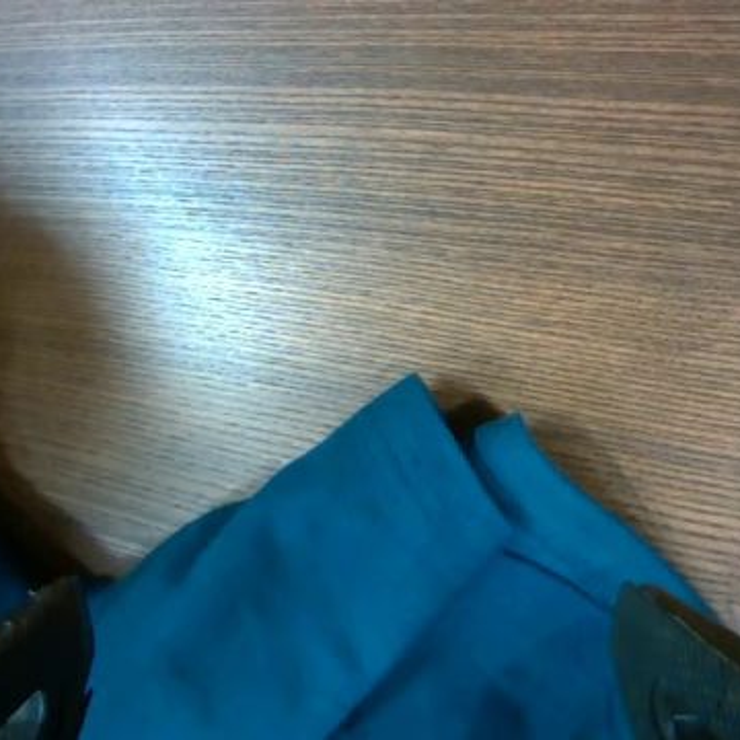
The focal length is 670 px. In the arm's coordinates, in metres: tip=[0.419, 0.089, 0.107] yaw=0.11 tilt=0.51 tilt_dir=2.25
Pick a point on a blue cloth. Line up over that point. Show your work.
Blue cloth: at (379, 603)
Where the gripper would land: (464, 492)
Gap right in the image ≈ -0.025 m
Gap up in the image ≈ -0.034 m
Image right, in the arm's axes = (cos(yaw), sin(yaw)) = (cos(0.11), sin(0.11)) = (0.994, 0.110)
Image up, in the arm's axes = (-sin(yaw), cos(yaw)) = (-0.110, 0.994)
Move = gap right × image right + gap up × image up = -0.025 × (0.994, 0.110) + (-0.034) × (-0.110, 0.994) = (-0.021, -0.037) m
New position = tip + move = (0.419, 0.089) + (-0.021, -0.037) = (0.398, 0.052) m
Length of the move = √((-0.021)² + (-0.037)²) = 0.043 m
Lined up to begin with (within 0.02 m)? 0.043 ≥ 0.02, so no
